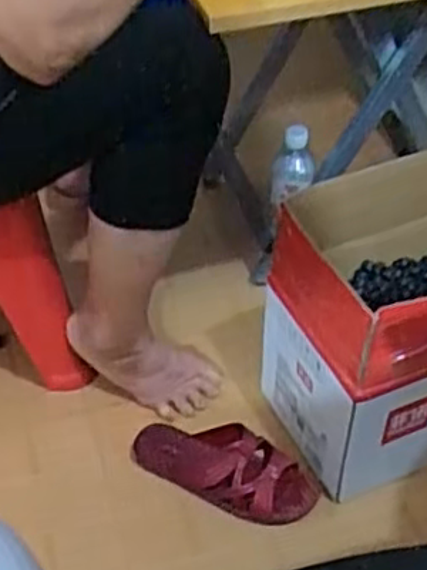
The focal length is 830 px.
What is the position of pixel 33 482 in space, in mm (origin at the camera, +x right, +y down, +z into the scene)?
(-229, 250, 1022)

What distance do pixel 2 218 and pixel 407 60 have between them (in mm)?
574

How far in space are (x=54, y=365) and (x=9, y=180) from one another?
309 mm

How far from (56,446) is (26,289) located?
20.6cm

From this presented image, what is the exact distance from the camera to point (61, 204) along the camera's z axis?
1.382 m

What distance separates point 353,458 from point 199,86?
1.419 ft

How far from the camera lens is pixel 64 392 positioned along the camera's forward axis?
1121mm

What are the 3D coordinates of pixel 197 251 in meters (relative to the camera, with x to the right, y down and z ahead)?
(-0.027, -0.051, 1.384)

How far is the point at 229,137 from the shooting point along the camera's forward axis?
5.034 ft

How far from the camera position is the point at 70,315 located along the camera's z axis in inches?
41.74

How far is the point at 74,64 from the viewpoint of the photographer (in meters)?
0.781

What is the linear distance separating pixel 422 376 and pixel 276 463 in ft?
0.727

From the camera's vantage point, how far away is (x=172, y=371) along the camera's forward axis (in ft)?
3.537

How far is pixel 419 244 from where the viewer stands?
1071 mm

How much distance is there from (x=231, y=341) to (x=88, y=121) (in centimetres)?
46.4

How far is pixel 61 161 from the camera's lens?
864 mm

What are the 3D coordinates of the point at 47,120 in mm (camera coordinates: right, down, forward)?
(-160, -155, 825)

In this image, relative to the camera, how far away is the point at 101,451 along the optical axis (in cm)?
104.6
